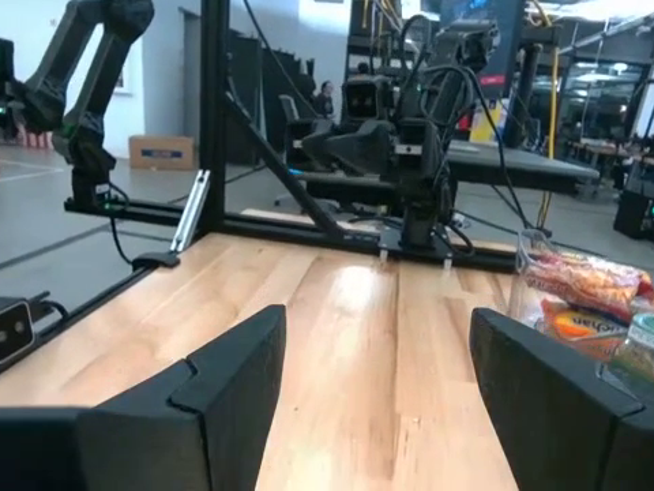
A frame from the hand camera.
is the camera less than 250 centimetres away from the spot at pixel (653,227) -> Nope.
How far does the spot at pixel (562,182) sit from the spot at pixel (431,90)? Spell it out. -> Fifty-three centimetres.
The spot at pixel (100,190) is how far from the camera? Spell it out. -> Seventy-four centimetres.
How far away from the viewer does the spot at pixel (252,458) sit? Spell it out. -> Eight centimetres.
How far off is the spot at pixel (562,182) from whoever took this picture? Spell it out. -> Ninety-nine centimetres.
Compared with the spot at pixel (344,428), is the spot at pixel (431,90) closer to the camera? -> Nope.
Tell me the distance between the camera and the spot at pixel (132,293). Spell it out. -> Fifty centimetres.
